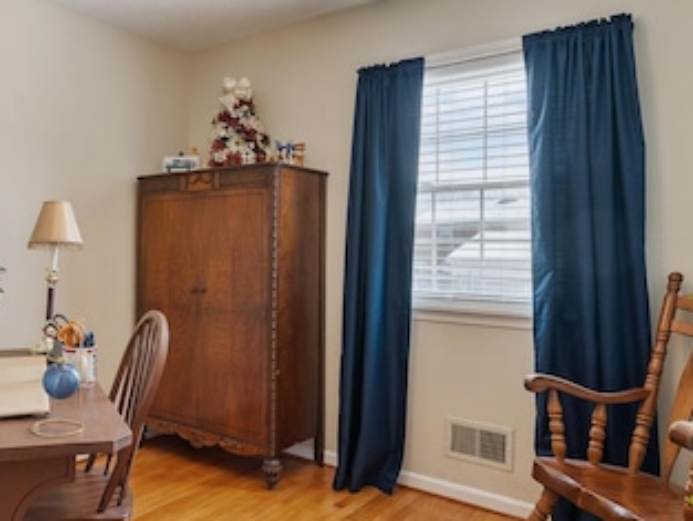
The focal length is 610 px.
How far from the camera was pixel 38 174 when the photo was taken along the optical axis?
2910 mm

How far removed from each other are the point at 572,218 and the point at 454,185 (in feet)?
1.81

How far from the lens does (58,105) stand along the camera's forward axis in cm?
300

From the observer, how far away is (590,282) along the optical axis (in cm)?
270

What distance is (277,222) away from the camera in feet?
9.79

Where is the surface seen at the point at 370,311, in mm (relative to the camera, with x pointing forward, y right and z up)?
(3094, 91, -246)

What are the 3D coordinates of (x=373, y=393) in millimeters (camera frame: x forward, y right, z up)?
(3100, 100, -645)

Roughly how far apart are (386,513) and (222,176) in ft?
5.83

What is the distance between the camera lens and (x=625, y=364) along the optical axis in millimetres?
2670

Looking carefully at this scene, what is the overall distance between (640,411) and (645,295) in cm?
43

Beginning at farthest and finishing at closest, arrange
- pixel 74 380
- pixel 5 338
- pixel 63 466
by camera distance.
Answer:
pixel 5 338, pixel 74 380, pixel 63 466

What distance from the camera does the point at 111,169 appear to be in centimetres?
333

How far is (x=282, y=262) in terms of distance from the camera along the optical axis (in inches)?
119

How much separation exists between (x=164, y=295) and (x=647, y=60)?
2441mm

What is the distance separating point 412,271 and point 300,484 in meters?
1.19

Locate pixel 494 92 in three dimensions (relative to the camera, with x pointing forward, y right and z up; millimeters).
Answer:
(3021, 638, 773)

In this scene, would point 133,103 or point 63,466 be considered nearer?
point 63,466

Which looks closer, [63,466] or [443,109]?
[63,466]

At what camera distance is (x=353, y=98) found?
10.8 ft

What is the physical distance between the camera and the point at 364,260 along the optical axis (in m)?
3.14

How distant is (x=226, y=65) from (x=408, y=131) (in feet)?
4.42

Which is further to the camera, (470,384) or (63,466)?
(470,384)

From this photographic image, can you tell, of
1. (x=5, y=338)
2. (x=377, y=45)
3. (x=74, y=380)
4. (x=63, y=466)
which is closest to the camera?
(x=63, y=466)
